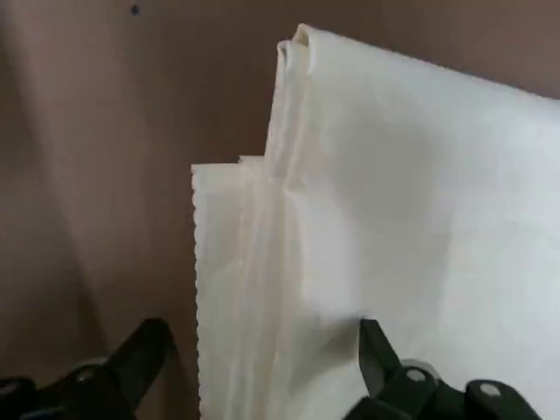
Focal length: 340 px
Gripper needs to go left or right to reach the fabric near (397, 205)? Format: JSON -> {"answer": "right"}
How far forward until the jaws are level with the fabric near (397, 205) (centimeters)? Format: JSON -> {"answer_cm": 0.6}
